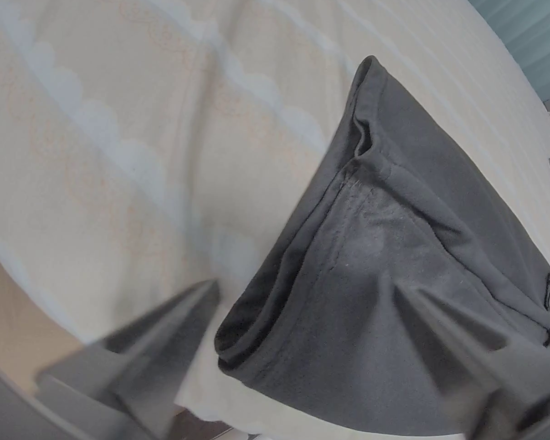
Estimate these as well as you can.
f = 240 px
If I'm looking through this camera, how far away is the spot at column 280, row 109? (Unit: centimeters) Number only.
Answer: 11.6
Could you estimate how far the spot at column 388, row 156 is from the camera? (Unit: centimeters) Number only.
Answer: 13.7
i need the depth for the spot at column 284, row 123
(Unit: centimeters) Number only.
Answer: 11.6
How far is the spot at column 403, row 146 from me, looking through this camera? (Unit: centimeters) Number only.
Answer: 14.8
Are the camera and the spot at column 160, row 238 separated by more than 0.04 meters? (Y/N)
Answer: Y
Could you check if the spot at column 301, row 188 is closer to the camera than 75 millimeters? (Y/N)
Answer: N
